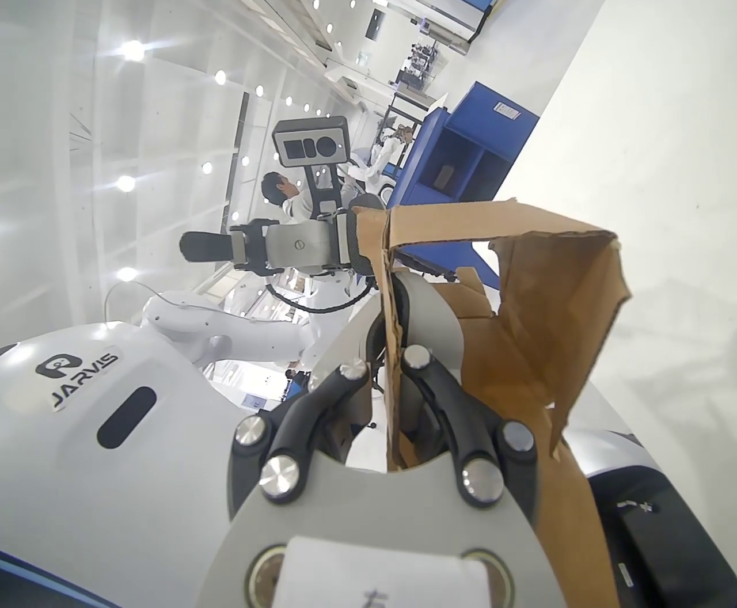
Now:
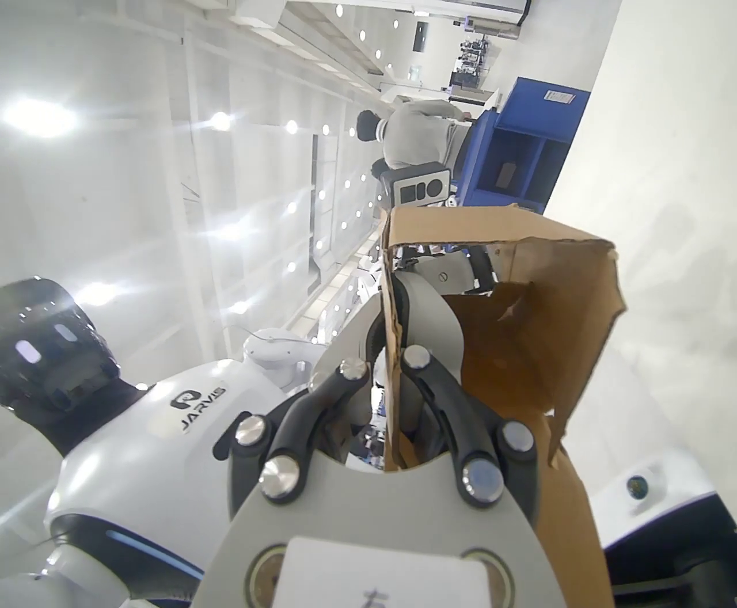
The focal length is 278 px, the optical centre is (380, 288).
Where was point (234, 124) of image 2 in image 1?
[149, 55]
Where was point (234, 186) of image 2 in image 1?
[138, 127]
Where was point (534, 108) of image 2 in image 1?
[483, 116]
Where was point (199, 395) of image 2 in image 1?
[79, 361]
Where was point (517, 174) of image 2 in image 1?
[454, 178]
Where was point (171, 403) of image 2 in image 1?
[38, 369]
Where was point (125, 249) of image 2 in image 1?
out of view
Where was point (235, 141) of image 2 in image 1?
[148, 78]
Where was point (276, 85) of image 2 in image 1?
[210, 25]
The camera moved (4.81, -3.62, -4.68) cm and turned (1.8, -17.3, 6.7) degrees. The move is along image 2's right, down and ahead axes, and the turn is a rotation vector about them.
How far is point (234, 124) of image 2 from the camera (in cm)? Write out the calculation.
In image 1: (149, 55)
Lens distortion: too large to triangulate
Depth ≈ 378.1 cm
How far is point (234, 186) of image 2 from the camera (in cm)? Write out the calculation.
In image 1: (138, 127)
Lens distortion: too large to triangulate
Depth ≈ 399.1 cm
